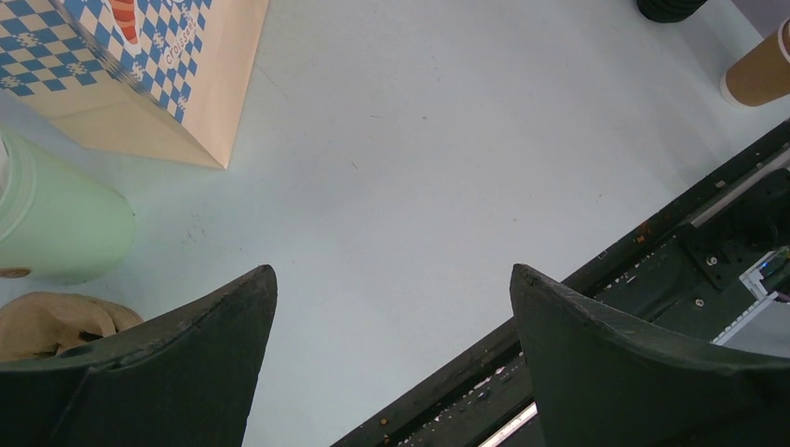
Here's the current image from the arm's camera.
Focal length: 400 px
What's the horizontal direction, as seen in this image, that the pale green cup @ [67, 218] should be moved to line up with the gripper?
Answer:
right
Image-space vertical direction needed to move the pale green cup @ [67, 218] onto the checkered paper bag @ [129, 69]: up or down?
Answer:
up
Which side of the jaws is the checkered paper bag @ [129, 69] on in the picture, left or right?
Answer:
left
